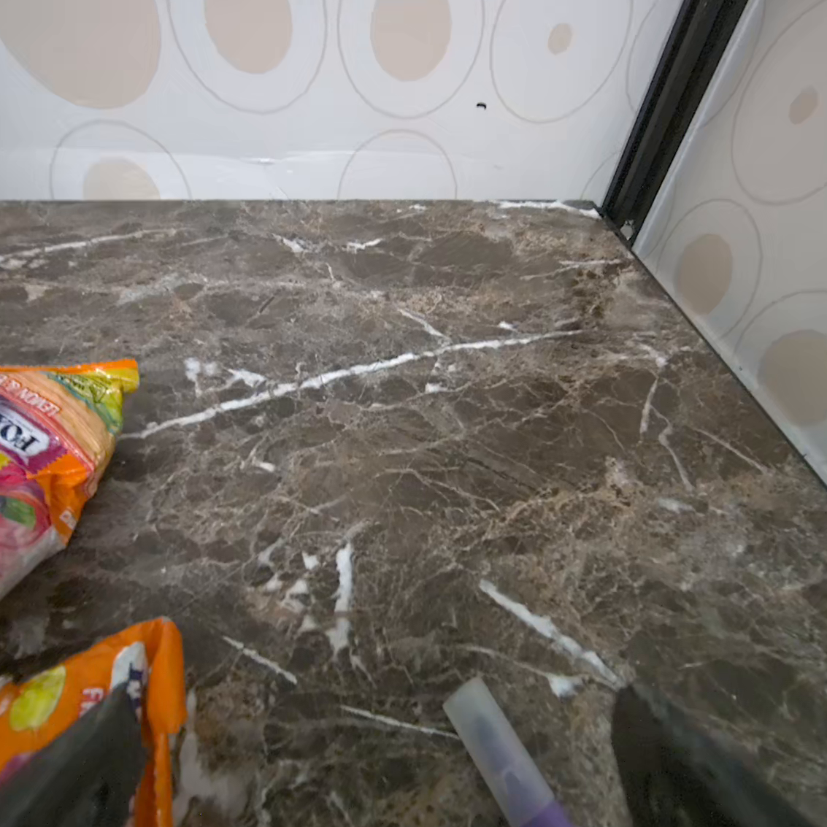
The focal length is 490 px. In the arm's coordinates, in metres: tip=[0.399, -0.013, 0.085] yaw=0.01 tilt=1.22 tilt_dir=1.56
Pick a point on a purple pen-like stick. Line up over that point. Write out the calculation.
Purple pen-like stick: at (512, 782)
Spot straight below the gripper: (365, 790)
Error right in the picture ≈ 0.042 m
Error up in the picture ≈ 0.001 m
Picture right, in the arm's axes = (cos(yaw), sin(yaw)) = (cos(0.01), sin(0.01)) = (1.000, 0.010)
Picture up, in the arm's axes = (-sin(yaw), cos(yaw)) = (-0.010, 1.000)
Move = error right × picture right + error up × picture up = 0.042 × (1.000, 0.010) + 0.001 × (-0.010, 1.000) = (0.042, 0.001) m
Target = tip + move = (0.399, -0.013) + (0.042, 0.001) = (0.441, -0.012) m
Distance to move = √(0.042² + 0.001²) = 0.042 m
Already lined up (within 0.02 m)? 0.042 ≥ 0.02, so no
